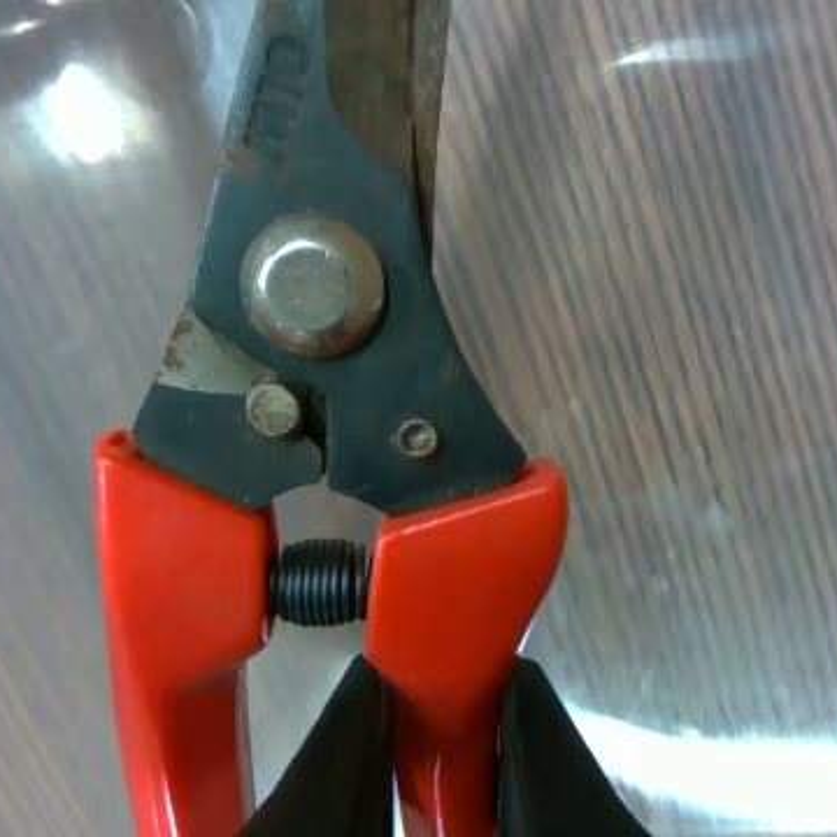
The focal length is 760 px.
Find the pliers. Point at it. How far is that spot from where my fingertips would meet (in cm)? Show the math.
Where the fingertips would meet: pixel (447, 692), depth: about 9.5 cm
Pliers: pixel (312, 384), depth: about 7.6 cm
Forward = object depth - fingertip depth = 7.6 - 9.5 = -1.9 cm
Right of the fingertips: about -1.4 cm
Down from the fingertips: about -3.8 cm
Total distance = sqrt(forward^2 + right^2 + down^2) = sqrt((-1.9)^2 + (-1.4)^2 + (-3.8)^2) = 4.5 cm
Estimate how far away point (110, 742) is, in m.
0.17
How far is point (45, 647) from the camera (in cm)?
17.0
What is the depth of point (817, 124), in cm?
10.1
